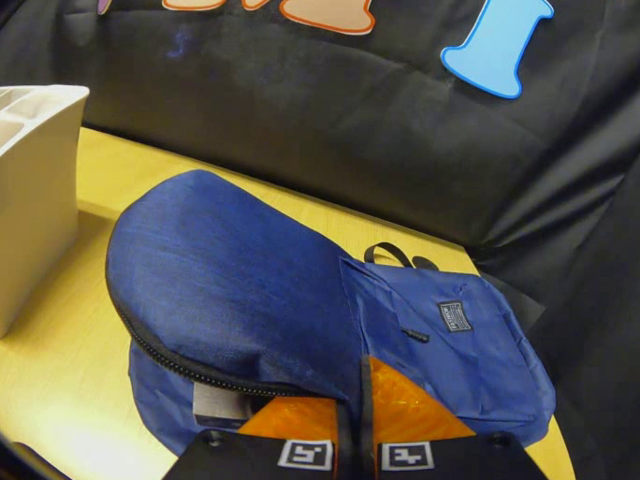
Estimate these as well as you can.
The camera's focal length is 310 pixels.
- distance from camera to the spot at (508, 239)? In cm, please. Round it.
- 59 cm
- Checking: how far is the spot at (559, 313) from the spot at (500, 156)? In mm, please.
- 454 mm
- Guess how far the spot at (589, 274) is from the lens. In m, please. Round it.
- 0.48 m
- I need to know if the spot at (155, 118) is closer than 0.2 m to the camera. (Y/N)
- N
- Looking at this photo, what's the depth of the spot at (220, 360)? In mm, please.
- 97 mm
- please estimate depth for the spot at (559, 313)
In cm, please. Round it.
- 54 cm
